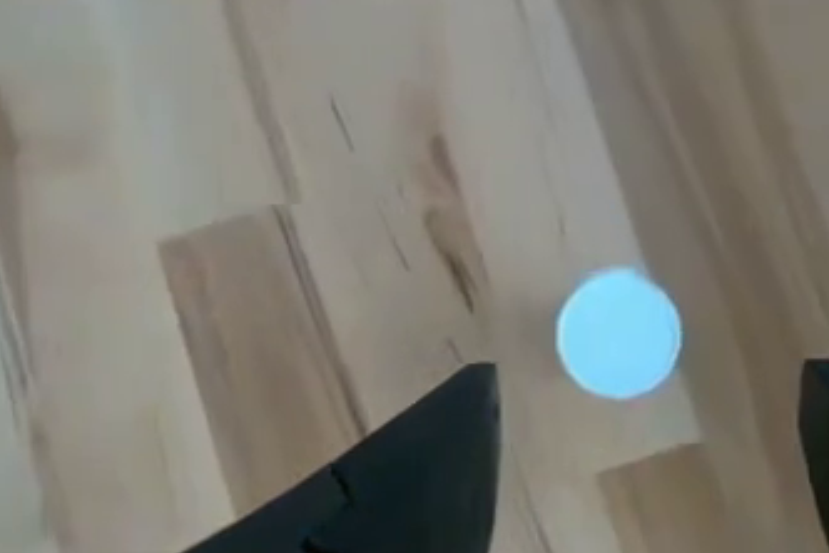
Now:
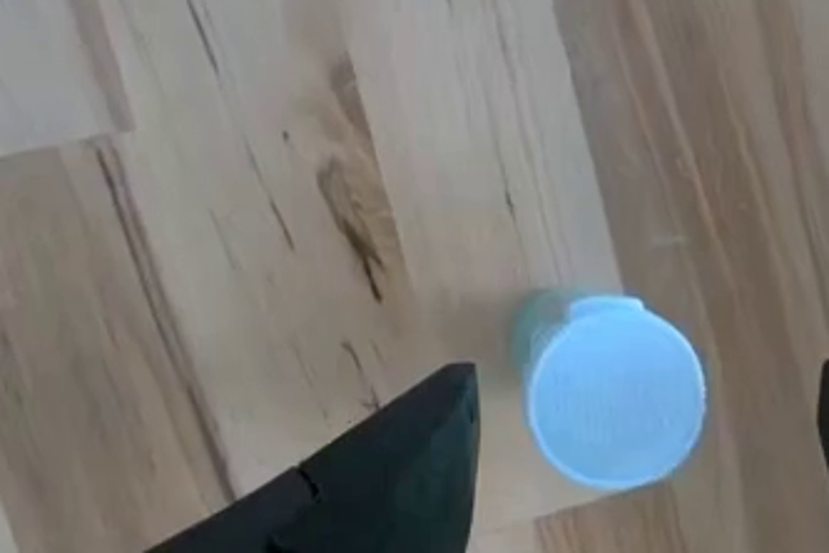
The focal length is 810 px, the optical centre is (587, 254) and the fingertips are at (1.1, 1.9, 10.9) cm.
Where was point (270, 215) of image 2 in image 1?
[391, 248]
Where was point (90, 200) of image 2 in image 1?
[274, 248]
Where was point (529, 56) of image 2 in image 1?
[568, 120]
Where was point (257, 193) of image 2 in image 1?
[382, 233]
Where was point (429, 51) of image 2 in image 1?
[498, 126]
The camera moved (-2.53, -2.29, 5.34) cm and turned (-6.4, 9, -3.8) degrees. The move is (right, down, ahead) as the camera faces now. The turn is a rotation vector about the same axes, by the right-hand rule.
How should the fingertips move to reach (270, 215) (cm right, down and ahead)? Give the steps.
In image 1: (391, 248)
Lens distortion: small
Without the rotation = (391, 248) rotated by (6.4, -9, 3.8) degrees = (251, 136)
Shift in y = 136 - 215 = -79 px
Pixels from centre = 136 - 254 = -118 px
Depth = (focal length * move down - pixels from centre * move ahead) / shift = (810 * (-2.29) - (-118) * 5.34) / (-79) = (-1854.9 - (-630.12)) / (-79) = -1224.78 / (-79) = 15.5 cm
Right of the camera = (x - centre x) * depth / focal length = (270 - 587) * 15.5 / 810 = -6.1 cm
Down from the camera = (y - centre y) * depth / focal length = (215 - 254) * 15.5 / 810 = -0.7 cm
From the fingertips = (right, down, depth) - fingertips = (-6.1, -0.7, 15.5) - (1.1, 1.9, 10.9) = (-7.2, -2.6, 4.6) cm
Between the fingers? no
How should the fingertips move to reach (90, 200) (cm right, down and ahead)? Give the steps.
In image 1: (274, 248)
Lens distortion: small
Without the rotation = (274, 248) rotated by (6.4, -9, 3.8) degrees = (118, 126)
Shift in y = 126 - 200 = -74 px
Pixels from centre = 126 - 254 = -128 px
Depth = (focal length * move down - pixels from centre * move ahead) / shift = (810 * (-2.29) - (-128) * 5.34) / (-74) = (-1854.9 - (-683.52)) / (-74) = -1171.38 / (-74) = 15.8 cm
Right of the camera = (x - centre x) * depth / focal length = (90 - 587) * 15.8 / 810 = -9.7 cm
Down from the camera = (y - centre y) * depth / focal length = (200 - 254) * 15.8 / 810 = -1.1 cm
From the fingertips = (right, down, depth) - fingertips = (-9.7, -1.1, 15.8) - (1.1, 1.9, 10.9) = (-10.8, -3.0, 4.9) cm
Between the fingers? no
